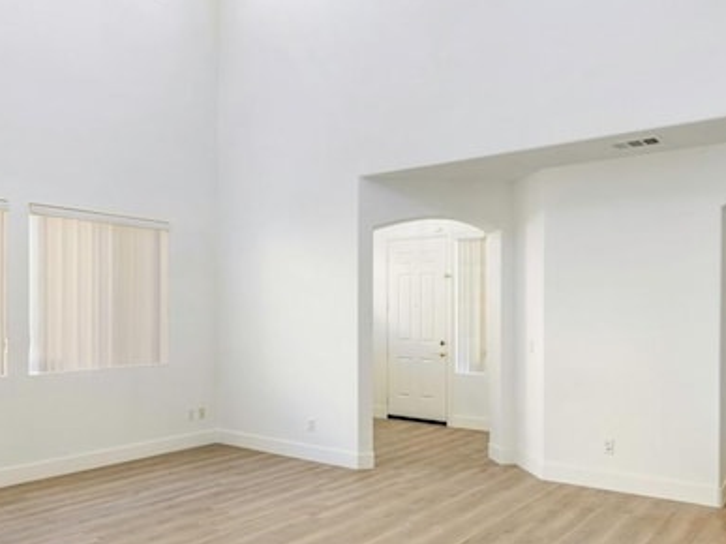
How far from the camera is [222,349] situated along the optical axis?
23.6 feet

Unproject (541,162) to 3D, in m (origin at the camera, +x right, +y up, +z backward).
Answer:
(1.47, 0.90, -5.66)

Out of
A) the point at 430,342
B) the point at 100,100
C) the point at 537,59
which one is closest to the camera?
the point at 537,59

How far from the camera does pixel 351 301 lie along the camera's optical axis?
20.4 ft

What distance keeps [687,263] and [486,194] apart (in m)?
1.97

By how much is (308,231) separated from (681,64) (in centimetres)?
344

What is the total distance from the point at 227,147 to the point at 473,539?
4841 millimetres

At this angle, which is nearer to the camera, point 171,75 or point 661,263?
point 661,263

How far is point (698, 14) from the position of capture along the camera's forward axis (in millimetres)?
4557

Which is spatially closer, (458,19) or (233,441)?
(458,19)

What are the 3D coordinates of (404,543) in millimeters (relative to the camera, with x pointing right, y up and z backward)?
(256, -1722, -4151)

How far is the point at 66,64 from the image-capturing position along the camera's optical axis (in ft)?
19.3

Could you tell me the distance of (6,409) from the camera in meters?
5.27

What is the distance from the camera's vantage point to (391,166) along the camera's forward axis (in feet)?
19.7

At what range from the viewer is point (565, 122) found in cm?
503

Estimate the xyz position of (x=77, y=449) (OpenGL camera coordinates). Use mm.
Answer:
(-2598, -1613, -5791)

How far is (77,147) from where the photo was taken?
19.4ft

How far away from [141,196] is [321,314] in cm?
214

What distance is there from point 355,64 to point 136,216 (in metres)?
2.57

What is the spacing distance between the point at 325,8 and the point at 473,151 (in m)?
2.31

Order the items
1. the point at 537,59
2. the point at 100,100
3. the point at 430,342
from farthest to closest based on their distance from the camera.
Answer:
1. the point at 430,342
2. the point at 100,100
3. the point at 537,59

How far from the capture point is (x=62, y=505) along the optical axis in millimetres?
4765
